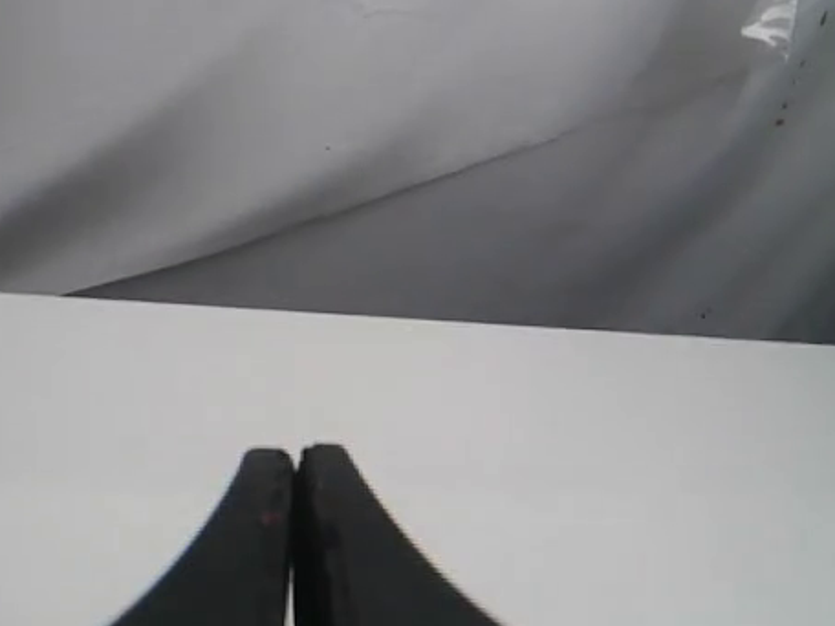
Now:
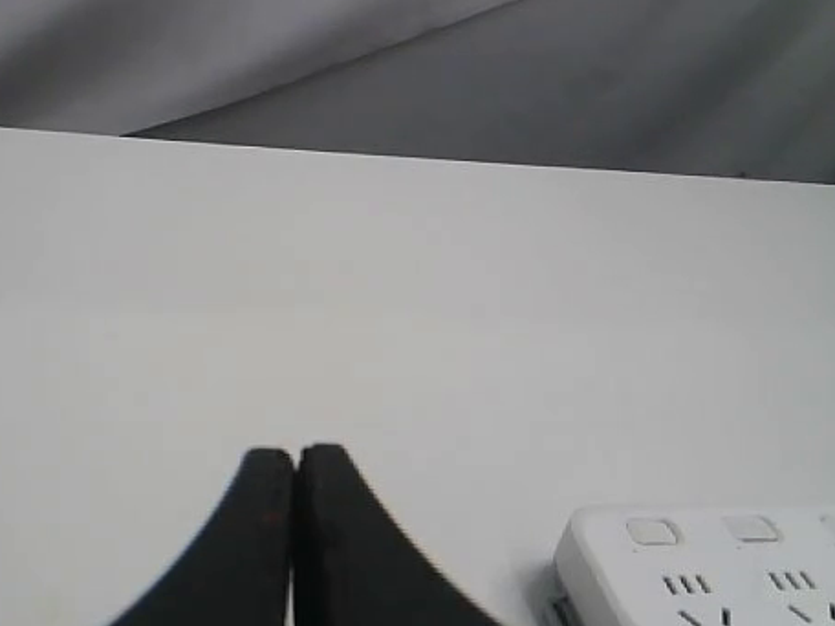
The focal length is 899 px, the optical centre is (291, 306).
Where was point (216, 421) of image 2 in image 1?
hidden
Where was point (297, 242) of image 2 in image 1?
[278, 410]
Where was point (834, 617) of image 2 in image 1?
out of view
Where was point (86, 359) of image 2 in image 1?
[78, 540]
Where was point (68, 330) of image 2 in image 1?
[61, 508]
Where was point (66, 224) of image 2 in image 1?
[62, 394]
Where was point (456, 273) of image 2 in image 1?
[427, 442]
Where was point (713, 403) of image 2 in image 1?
[665, 580]
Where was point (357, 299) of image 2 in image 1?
hidden
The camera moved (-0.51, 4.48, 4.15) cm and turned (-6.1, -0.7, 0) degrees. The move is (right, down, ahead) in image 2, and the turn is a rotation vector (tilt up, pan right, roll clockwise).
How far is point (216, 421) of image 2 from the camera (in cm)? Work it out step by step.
In image 1: hidden, so can't triangulate
Estimated depth ≈ 40.9 cm
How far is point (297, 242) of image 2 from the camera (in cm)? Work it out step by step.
In image 1: (278, 410)
Lens distortion: small
Corrected for the turn = (278, 410) rotated by (6.1, 0.7, 0) degrees = (289, 314)
Disparity in y = 314 - 242 = 72 px
Pixels from centre = 314 - 306 = 8 px
Depth = (focal length * move down - pixels from centre * move ahead) / disparity = (899 * 4.48 - 8 * 4.15) / 72 = (4027.52 - 33.2) / 72 = 3994.32 / 72 = 55.5 cm
